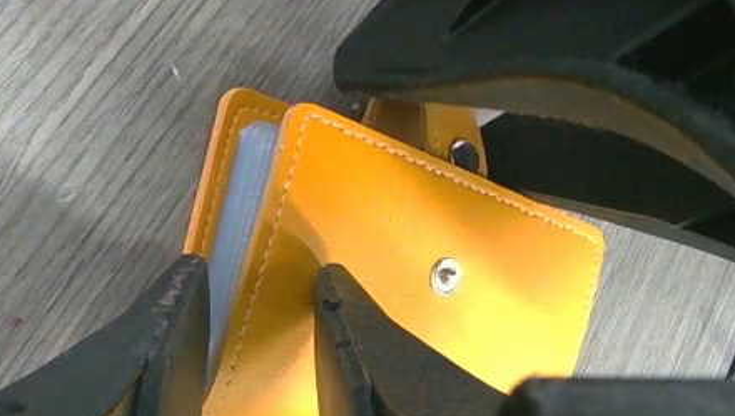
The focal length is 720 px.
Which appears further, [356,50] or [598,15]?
[356,50]

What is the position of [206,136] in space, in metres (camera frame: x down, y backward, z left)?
(-0.016, -0.158, 0.036)

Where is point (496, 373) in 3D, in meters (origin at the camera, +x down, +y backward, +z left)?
(0.041, -0.187, -0.031)

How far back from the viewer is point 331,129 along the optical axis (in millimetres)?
145

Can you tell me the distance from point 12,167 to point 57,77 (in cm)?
2.0

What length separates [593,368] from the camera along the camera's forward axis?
0.873 ft

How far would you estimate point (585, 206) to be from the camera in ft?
0.558

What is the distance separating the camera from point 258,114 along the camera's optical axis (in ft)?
0.528

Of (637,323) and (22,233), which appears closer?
(22,233)

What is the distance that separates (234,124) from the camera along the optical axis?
157mm

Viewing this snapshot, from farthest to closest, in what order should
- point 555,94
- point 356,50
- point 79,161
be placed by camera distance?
point 356,50 > point 79,161 > point 555,94

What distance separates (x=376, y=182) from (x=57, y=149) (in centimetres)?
6.6

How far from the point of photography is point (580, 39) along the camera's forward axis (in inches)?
4.60

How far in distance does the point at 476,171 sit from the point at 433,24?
4.3cm

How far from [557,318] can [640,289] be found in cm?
10.3

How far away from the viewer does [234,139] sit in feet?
0.511

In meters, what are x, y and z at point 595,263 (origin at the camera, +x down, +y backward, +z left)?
(0.014, -0.198, -0.058)

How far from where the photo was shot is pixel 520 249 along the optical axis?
0.594 ft

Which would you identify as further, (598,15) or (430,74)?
(430,74)

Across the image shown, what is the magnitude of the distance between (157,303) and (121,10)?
0.222 ft

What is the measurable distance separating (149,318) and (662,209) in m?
0.107

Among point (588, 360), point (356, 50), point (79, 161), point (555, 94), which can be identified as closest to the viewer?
point (555, 94)

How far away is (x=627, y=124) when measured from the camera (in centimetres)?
10.7
